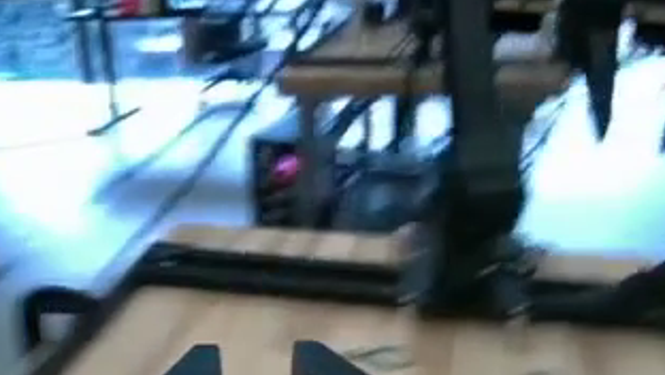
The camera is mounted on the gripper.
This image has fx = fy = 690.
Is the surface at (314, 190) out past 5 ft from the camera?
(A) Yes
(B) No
A

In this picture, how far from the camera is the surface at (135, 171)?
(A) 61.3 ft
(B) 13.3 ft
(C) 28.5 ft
B

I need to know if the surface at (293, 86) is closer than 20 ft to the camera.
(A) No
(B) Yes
B

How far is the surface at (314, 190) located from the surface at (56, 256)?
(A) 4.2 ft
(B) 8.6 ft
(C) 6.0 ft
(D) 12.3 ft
A

